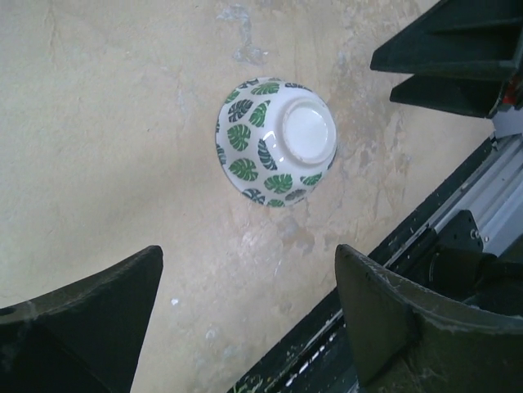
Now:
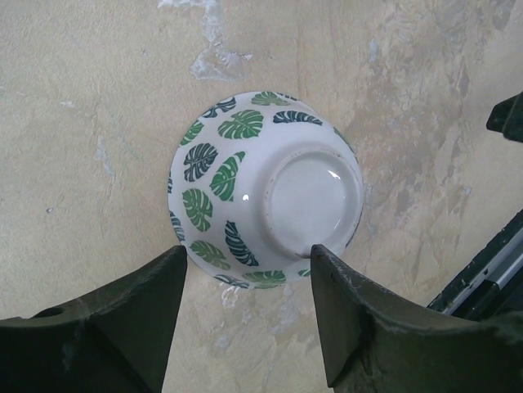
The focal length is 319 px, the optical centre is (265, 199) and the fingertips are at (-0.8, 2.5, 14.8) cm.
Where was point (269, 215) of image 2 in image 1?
[285, 133]
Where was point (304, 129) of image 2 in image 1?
[302, 91]
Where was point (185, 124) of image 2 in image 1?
[229, 90]
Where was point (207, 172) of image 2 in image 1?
[247, 113]
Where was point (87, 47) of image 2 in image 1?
[177, 38]
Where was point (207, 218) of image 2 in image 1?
[246, 139]
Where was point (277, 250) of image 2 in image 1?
[289, 155]
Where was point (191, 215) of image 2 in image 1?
[233, 142]
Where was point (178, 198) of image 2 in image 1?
[224, 134]
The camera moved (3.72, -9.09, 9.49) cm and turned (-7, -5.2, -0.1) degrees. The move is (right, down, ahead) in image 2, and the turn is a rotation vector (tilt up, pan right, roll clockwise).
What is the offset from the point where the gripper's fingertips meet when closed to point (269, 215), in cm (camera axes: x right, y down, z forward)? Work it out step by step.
In image 1: (285, 133)
Lens distortion: small
With the camera's turn undone = (285, 133) rotated by (7, 5.2, 0.1) degrees = (316, 90)
Disparity in y = 90 - 215 = -125 px
Pixels from centre = 90 - 199 = -109 px
Depth = (focal length × move down - pixels from centre × move ahead) / disparity = (319 × (-9.09) - (-109) × 9.49) / (-125) = (-2899.71 - (-1034.41)) / (-125) = -1865.3 / (-125) = 14.9 cm
Right of the camera = (x - centre x) × depth / focal length = (269 - 265) × 14.9 / 319 = 0.2 cm
Down from the camera = (y - centre y) × depth / focal length = (215 - 199) × 14.9 / 319 = 0.7 cm
From the fingertips = (right, down, depth) - fingertips = (0.2, 0.7, 14.9) - (-0.8, 2.5, 14.8) = (1.0, -1.8, 0.1) cm
Between the fingers? maybe
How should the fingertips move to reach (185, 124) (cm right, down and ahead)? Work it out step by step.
In image 1: (229, 90)
Lens distortion: small
With the camera's turn undone = (229, 90) rotated by (7, 5.2, 0.1) degrees = (257, 45)
Disparity in y = 45 - 124 = -79 px
Pixels from centre = 45 - 199 = -154 px
Depth = (focal length × move down - pixels from centre × move ahead) / disparity = (319 × (-9.09) - (-154) × 9.49) / (-79) = (-2899.71 - (-1461.46)) / (-79) = -1438.25 / (-79) = 18.2 cm
Right of the camera = (x - centre x) × depth / focal length = (185 - 265) × 18.2 / 319 = -4.6 cm
Down from the camera = (y - centre y) × depth / focal length = (124 - 199) × 18.2 / 319 = -4.3 cm
From the fingertips = (right, down, depth) - fingertips = (-4.6, -4.3, 18.2) - (-0.8, 2.5, 14.8) = (-3.8, -6.8, 3.4) cm
Between the fingers? no
